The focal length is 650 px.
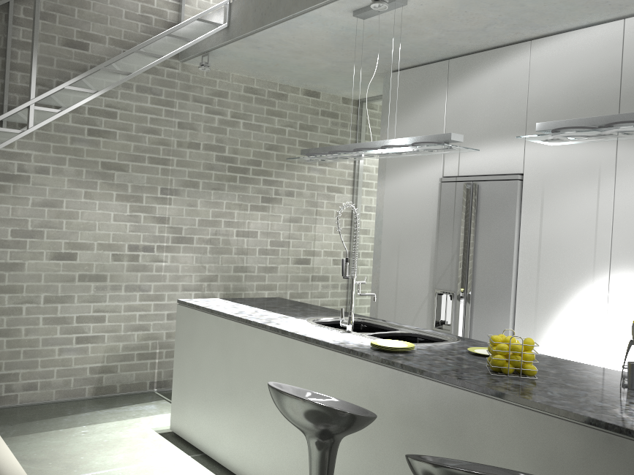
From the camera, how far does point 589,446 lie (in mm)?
2185

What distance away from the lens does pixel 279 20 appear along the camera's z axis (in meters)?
4.52

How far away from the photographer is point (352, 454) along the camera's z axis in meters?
3.12

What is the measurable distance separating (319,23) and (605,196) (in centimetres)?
223

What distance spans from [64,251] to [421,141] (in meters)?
3.17

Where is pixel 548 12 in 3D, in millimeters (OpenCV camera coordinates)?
(1457, -1419, 4106)

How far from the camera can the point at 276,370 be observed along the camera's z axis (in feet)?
12.0

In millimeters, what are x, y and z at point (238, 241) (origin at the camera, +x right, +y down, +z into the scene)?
(-762, 39, 6294)

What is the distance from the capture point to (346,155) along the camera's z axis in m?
4.18

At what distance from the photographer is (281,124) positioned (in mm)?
6532

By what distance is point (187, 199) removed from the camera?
5.94 metres

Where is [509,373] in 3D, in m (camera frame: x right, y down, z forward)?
(0.81, 0.57, 2.76)

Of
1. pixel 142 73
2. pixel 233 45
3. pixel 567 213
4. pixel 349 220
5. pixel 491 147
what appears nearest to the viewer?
pixel 567 213

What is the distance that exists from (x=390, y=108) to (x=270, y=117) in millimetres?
1314

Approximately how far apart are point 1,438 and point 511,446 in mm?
1908

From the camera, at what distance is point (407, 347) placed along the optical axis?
3.13 m

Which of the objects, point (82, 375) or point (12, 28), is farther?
point (82, 375)

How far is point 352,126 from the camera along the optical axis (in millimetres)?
7089

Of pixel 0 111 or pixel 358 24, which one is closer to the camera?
pixel 358 24

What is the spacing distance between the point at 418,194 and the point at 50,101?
3.04 m

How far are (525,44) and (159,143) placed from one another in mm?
3142

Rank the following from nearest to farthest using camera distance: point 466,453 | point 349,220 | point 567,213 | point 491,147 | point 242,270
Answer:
point 466,453, point 567,213, point 491,147, point 242,270, point 349,220

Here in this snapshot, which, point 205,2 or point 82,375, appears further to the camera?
point 205,2
